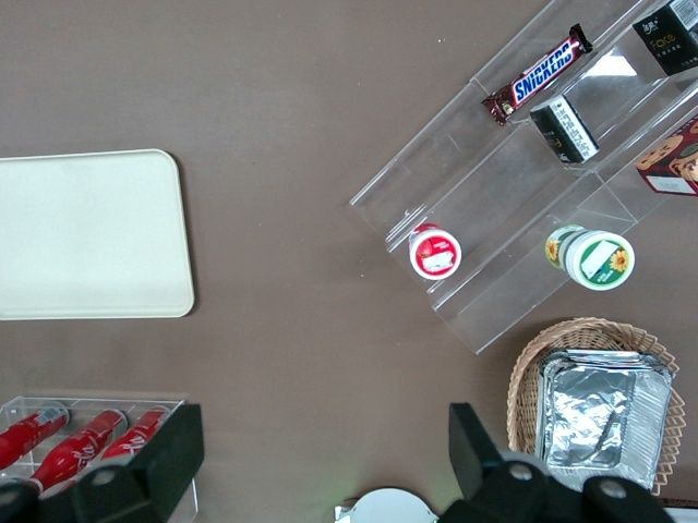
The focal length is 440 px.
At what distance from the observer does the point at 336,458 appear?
702 mm

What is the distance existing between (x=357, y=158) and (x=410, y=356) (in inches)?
11.96

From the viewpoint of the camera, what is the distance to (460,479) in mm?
126

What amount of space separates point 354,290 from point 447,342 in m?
0.159

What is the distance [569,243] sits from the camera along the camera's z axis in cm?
39.2

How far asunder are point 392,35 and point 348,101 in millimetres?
97

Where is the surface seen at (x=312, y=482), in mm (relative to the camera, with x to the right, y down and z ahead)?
(-71, 369, 715)

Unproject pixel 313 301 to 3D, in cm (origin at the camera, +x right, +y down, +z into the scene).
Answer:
(-6.3, 6.4, 64.5)

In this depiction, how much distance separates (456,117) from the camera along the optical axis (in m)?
0.569

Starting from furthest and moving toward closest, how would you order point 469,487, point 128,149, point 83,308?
point 83,308, point 128,149, point 469,487

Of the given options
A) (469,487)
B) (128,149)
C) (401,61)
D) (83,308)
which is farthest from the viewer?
(83,308)

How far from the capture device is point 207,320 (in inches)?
26.34

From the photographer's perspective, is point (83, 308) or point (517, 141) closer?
point (517, 141)

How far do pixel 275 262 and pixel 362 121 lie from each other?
0.772 feet

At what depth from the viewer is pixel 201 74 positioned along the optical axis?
1.930ft

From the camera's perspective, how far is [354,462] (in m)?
0.700

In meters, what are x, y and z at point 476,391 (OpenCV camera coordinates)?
(0.183, 0.204, 0.661)

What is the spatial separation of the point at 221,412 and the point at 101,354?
0.700 ft

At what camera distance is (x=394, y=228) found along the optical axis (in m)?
0.611

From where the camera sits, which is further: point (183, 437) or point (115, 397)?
point (115, 397)

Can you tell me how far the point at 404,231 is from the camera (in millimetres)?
606

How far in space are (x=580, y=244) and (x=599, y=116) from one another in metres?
0.261

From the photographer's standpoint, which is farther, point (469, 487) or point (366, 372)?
point (366, 372)
